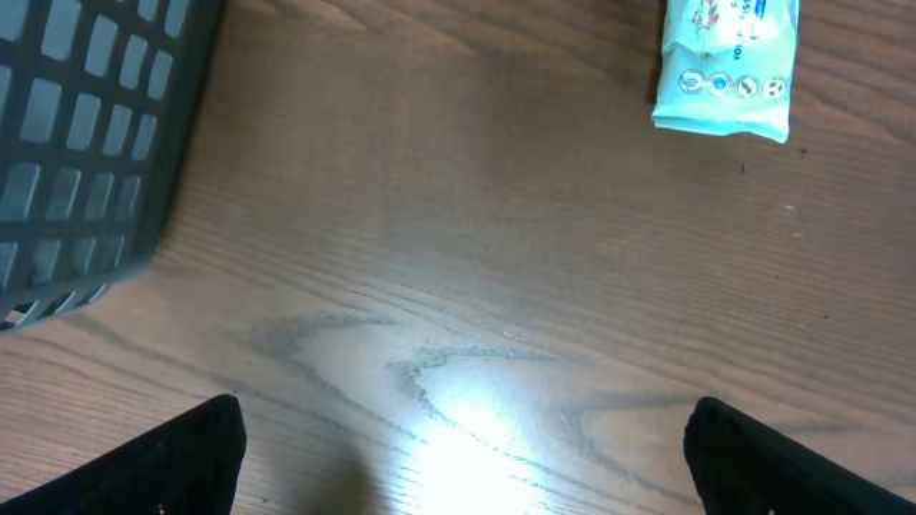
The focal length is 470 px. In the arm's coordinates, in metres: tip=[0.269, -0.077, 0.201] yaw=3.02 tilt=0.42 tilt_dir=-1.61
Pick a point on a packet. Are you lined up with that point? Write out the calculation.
Packet: pixel (730, 42)
Where the gripper would land: (471, 297)
Error right in the picture: about 0.145 m
Error up in the picture: about 0.150 m
Picture right, in the arm's axes = (cos(yaw), sin(yaw)) = (cos(3.02), sin(3.02)) = (-0.993, 0.121)
Picture up, in the arm's axes = (-sin(yaw), cos(yaw)) = (-0.121, -0.993)
Move = error right * picture right + error up * picture up = 0.145 * (-0.993, 0.121) + 0.150 * (-0.121, -0.993) = (-0.162, -0.131) m
New position = tip + move = (0.269, -0.077) + (-0.162, -0.131) = (0.107, -0.208) m
Distance to move = sqrt((-0.162)^2 + (-0.131)^2) = 0.208 m
Lined up (within 0.02 m)? 0.208 >= 0.02, so no
